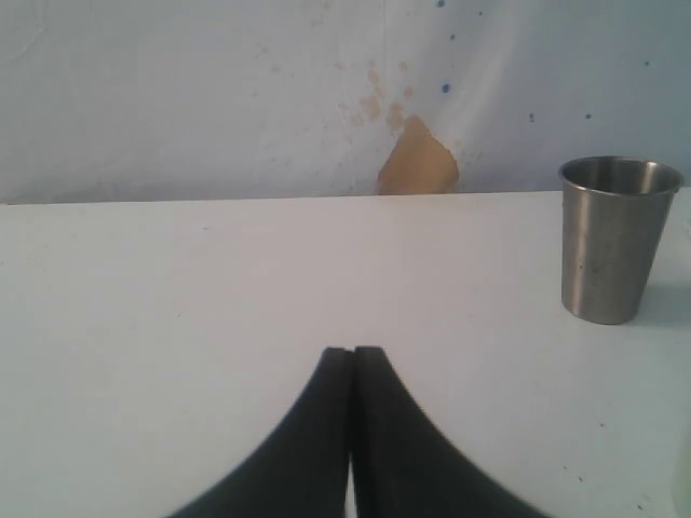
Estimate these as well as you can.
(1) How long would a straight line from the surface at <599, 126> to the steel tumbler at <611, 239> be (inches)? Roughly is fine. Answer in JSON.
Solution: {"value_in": 15}
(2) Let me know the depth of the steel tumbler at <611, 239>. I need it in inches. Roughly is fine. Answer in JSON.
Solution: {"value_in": 16}
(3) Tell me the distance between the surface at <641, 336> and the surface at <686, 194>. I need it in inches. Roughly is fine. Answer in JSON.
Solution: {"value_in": 14}
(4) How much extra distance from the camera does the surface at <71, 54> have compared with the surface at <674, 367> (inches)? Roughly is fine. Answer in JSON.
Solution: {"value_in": 14}
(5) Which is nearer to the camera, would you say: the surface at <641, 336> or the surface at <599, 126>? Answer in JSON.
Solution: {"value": "surface at <641, 336>"}
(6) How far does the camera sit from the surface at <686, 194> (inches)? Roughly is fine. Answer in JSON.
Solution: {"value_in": 27}
